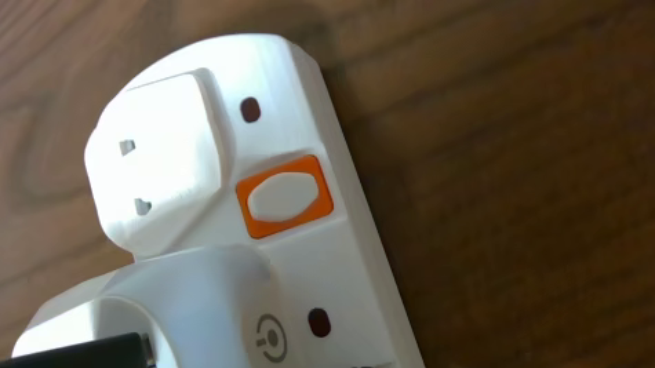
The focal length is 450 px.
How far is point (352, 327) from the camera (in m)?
0.102
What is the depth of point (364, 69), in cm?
12.1
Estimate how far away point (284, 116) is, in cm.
10.7
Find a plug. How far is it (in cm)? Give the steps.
Position in the image: (153, 153)
Endpoints: (135, 86), (175, 237)
Size in the image = √((175 - 135)² + (237 - 86)²) = 156 px
Real size ≈ 4.1 cm
Depth = focal length × real size / size in the image = 450 × 4.1 / 156 = 11.8 cm
